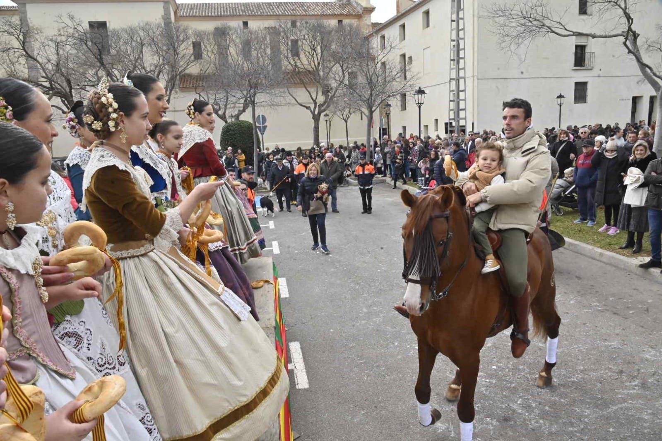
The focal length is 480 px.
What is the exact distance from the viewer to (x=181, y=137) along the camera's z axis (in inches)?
167

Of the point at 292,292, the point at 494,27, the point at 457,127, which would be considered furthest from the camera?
the point at 494,27

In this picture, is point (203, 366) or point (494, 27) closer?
point (203, 366)

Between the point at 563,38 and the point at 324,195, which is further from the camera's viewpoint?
the point at 563,38

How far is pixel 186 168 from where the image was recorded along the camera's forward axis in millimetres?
4395

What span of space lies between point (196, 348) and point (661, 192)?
824 centimetres

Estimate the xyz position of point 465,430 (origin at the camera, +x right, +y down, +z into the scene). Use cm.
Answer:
(100, 156, 353)

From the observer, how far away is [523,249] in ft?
12.7

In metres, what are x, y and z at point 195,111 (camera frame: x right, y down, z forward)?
(-1.40, -1.13, 4.91)

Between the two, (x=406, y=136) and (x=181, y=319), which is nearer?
(x=181, y=319)

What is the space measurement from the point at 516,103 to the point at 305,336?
3.78 metres

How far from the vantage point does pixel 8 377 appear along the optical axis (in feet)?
4.60

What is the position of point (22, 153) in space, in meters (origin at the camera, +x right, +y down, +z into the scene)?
(-1.04, -0.23, 1.60)

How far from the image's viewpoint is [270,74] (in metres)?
31.4

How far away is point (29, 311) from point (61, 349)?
239mm

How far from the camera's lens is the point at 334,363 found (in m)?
5.32

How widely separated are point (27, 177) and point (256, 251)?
13.3 ft

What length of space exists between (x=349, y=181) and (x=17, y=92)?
74.1ft

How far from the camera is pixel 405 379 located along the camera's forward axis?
4.87 metres

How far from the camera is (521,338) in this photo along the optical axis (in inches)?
157

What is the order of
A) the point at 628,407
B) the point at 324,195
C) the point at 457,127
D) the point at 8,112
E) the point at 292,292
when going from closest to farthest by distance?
the point at 8,112 → the point at 628,407 → the point at 292,292 → the point at 324,195 → the point at 457,127

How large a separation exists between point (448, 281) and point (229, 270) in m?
1.85

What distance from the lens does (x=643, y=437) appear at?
149 inches
